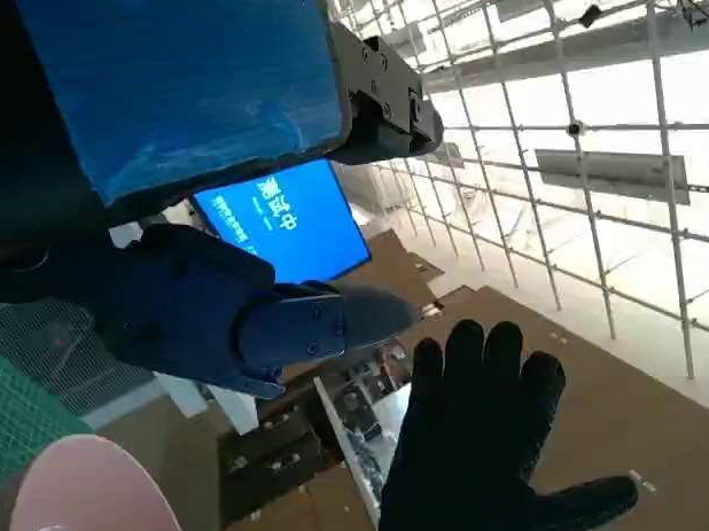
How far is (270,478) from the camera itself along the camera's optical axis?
2752mm

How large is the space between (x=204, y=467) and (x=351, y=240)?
228.7 centimetres

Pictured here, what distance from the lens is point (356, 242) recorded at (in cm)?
123.6

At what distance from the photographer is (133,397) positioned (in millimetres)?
1378

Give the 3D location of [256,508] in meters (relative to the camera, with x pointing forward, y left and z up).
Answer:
(2.552, 0.564, -1.397)

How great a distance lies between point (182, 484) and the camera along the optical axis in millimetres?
2378

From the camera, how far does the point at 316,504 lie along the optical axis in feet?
8.099

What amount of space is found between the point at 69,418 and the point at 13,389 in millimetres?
86

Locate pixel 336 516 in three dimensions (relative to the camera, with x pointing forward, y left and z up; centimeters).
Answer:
(236.7, 9.5, -133.7)

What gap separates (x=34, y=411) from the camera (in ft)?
1.421

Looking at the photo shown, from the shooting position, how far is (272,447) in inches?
118.56

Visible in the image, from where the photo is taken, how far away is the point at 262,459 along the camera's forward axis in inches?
115.02

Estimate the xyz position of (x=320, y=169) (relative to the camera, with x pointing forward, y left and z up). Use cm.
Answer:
(112.5, 8.5, 24.0)

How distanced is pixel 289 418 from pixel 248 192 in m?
2.577

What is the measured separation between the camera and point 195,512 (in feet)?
7.775

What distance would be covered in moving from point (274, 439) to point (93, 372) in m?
1.998
